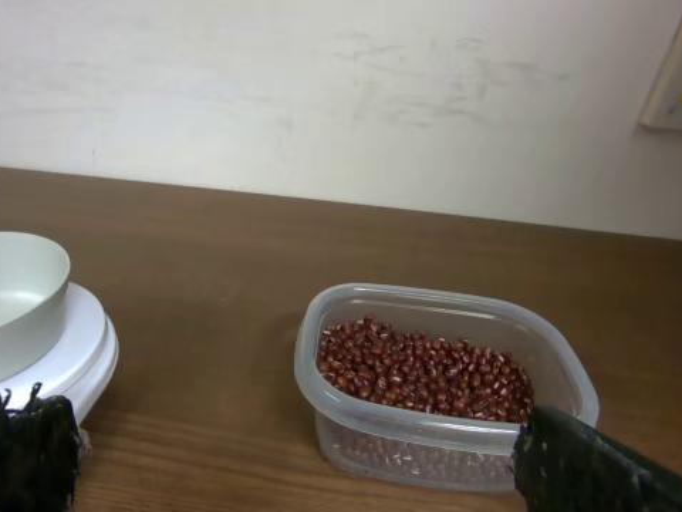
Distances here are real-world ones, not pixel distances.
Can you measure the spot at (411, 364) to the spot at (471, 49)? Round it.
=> about 40 cm
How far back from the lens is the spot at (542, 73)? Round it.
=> about 55 cm
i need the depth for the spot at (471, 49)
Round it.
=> about 54 cm
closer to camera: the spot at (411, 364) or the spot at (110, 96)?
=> the spot at (411, 364)
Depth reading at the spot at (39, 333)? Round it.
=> about 25 cm
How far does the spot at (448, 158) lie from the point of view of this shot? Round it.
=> about 60 cm
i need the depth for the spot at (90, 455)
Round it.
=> about 26 cm
